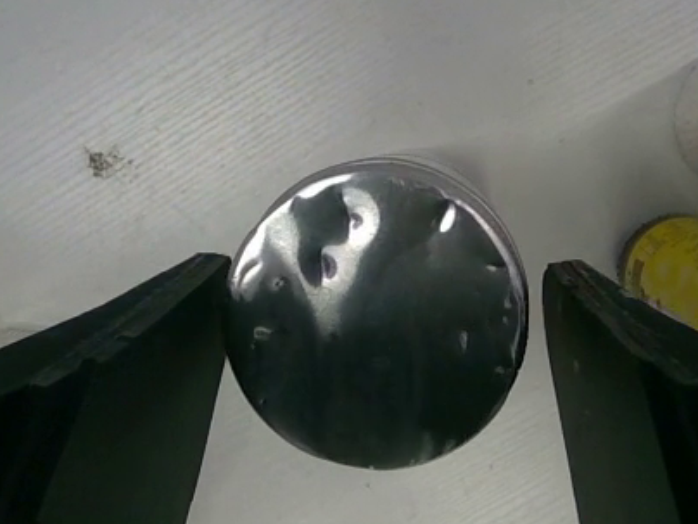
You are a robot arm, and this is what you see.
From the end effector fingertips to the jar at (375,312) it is 3.1 cm.
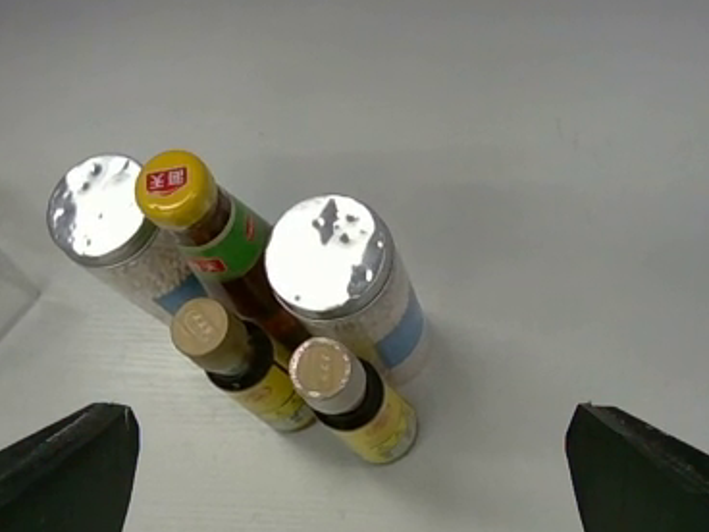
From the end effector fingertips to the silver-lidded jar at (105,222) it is 25.3 cm.
